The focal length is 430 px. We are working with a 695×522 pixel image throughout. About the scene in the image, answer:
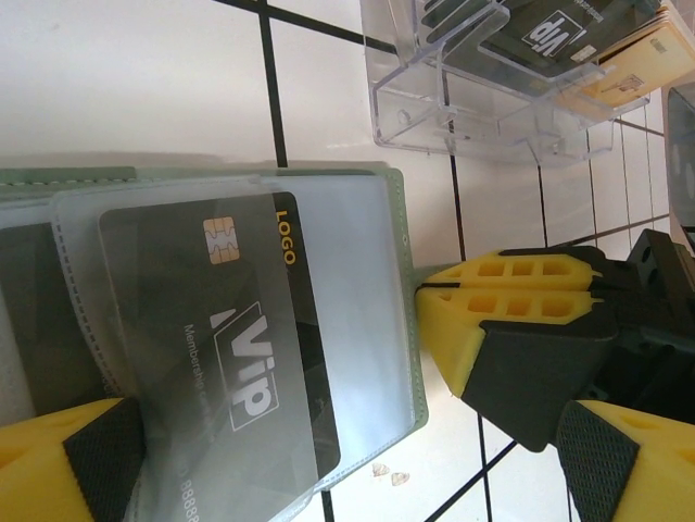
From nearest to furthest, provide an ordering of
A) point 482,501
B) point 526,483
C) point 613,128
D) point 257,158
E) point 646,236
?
point 257,158
point 646,236
point 482,501
point 526,483
point 613,128

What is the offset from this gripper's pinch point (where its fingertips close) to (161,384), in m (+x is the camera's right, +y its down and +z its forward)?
(-0.042, -0.008, 0.001)

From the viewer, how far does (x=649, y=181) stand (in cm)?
47.5

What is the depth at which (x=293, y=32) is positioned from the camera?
0.142 m

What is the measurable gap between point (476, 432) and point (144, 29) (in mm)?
210

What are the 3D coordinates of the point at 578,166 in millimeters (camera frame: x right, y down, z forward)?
(175, -73, 321)

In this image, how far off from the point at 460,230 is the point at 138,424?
0.161 m

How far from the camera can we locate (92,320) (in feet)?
0.297

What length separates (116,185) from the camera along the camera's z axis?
9.6cm

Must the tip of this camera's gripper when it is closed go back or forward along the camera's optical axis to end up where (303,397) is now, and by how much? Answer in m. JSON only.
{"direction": "forward", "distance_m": 0.030}

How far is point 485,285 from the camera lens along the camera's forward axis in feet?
0.535

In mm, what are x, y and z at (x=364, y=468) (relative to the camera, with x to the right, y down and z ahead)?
(7, 75, 157)

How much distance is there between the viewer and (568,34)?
167 millimetres

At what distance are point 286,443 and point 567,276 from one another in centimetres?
11.1

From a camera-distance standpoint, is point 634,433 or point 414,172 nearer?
point 634,433

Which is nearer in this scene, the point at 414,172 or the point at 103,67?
the point at 103,67

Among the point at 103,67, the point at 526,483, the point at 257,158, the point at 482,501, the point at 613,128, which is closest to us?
the point at 103,67

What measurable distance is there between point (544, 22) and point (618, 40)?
59 millimetres

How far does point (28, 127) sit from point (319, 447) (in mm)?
111

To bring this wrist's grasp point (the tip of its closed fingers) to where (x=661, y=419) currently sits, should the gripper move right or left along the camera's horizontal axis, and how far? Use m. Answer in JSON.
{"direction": "right", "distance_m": 0.058}

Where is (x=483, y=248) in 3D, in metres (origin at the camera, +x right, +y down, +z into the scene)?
(0.071, -0.008, 0.220)

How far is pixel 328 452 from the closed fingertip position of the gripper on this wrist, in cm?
4.7

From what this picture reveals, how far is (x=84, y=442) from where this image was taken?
0.075 meters

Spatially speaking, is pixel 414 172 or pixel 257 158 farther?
pixel 414 172

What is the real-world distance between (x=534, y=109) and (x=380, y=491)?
0.224m

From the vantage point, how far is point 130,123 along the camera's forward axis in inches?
4.18

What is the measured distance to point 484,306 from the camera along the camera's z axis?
6.18 inches
